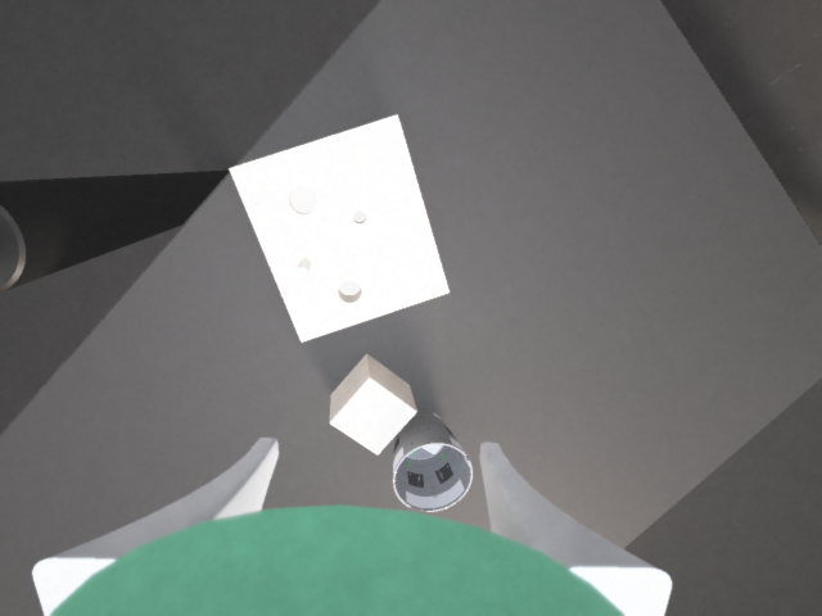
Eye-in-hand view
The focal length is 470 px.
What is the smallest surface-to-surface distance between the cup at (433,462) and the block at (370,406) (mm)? 11
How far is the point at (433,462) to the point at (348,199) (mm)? 282
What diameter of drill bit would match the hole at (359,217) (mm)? 11
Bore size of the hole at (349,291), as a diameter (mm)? 20
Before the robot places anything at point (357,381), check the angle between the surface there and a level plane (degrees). 89
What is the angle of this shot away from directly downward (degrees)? 19
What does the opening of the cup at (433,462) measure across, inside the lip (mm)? 69
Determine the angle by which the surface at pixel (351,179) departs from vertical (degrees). 90
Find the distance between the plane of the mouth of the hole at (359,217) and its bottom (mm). 16
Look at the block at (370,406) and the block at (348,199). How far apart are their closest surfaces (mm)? 50
